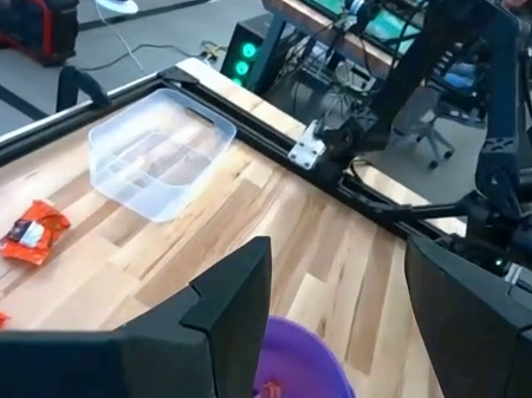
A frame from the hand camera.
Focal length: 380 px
Operator: How far to the side of the end effector does the purple bucket at (296,373) lie? Tell me briefly.
Robot: Estimate: 24 millimeters left.
Operator: Tell me how much farther the gripper must advance to line up with the purple bucket at (296,373). Tell me briefly.
Robot: 208 millimeters in the pointing direction.
